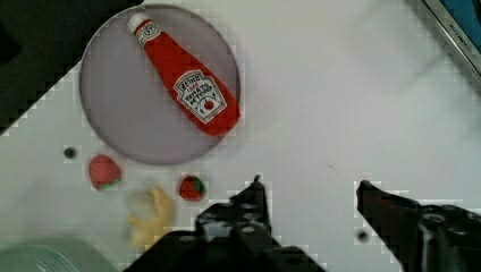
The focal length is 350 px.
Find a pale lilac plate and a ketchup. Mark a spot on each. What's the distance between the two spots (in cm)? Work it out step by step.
Pale lilac plate: pixel (124, 113), depth ~ 55.5 cm
Ketchup: pixel (190, 85), depth ~ 49.1 cm
Gap across the image ~ 12.0 cm
Depth gap = 55.5 - 49.1 = 6.4 cm
Total distance = sqrt(gap across the image**2 + depth gap**2) = sqrt(12.0**2 + 6.4**2) = 13.6 cm
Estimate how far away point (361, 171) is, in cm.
55.2
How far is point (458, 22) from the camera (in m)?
0.51
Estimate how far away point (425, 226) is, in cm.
12.8
